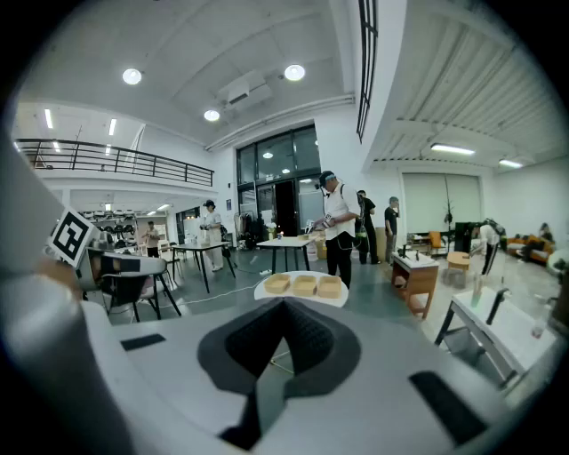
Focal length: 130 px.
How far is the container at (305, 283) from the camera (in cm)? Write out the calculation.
True span ≈ 12.7 cm
Edge pixels: (292, 286), (316, 286)
Span in the image = 316 - 292 = 24 px
Depth = focal length · true span / span in the image = 130 · 12.7 / 24 = 68.8 cm
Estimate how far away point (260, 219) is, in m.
5.04
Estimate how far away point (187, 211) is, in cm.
668.9
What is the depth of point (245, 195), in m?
5.27
